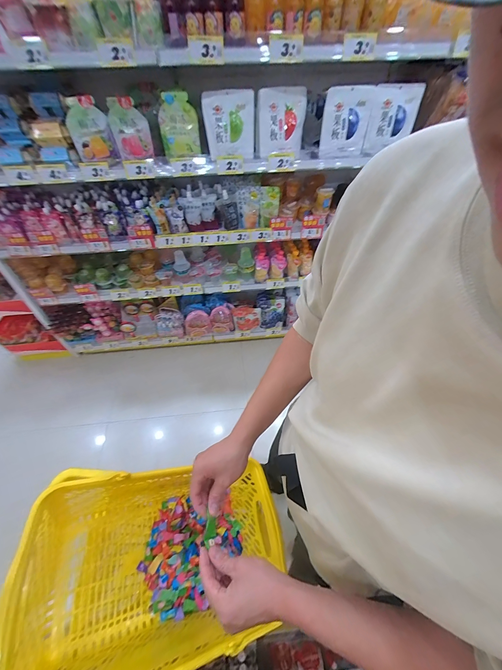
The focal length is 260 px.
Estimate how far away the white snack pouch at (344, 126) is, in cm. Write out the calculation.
Edges: (352, 85), (341, 156)
True span: about 26.8 cm
Apparent span = sqrt((352 - 341)^2 + (156 - 85)^2) = 72 px
Distance = focal length * true span / apparent span = 260 * 26.8 / 72 = 96.8 cm
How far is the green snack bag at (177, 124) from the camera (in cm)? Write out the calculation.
Edges: (174, 90), (182, 158)
True span: about 24.5 cm
Apparent span = sqrt((182 - 174)^2 + (158 - 90)^2) = 68 px
Distance = focal length * true span / apparent span = 260 * 24.5 / 68 = 93.7 cm
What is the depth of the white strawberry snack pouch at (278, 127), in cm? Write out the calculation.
Edges: (281, 86), (281, 153)
True span: about 24.8 cm
Apparent span = 153 - 86 = 67 px
Distance = focal length * true span / apparent span = 260 * 24.8 / 67 = 96.2 cm
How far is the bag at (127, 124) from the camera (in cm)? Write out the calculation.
Edges: (122, 96), (137, 160)
True span: about 23.0 cm
Apparent span = sqrt((137 - 122)^2 + (160 - 96)^2) = 66 px
Distance = focal length * true span / apparent span = 260 * 23.0 / 66 = 90.6 cm
